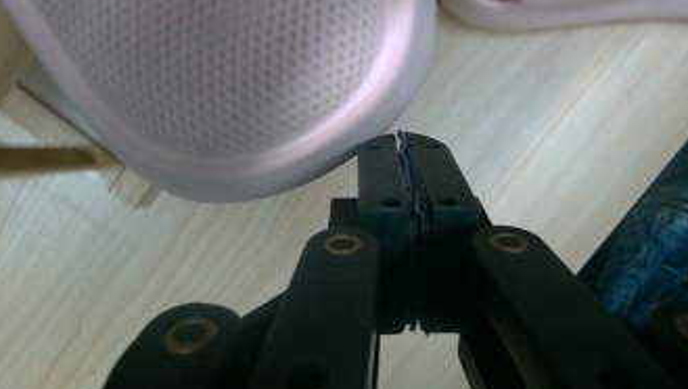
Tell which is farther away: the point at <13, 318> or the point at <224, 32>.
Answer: The point at <13, 318>
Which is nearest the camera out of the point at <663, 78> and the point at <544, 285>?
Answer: The point at <544, 285>
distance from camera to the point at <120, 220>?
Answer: 0.32 m
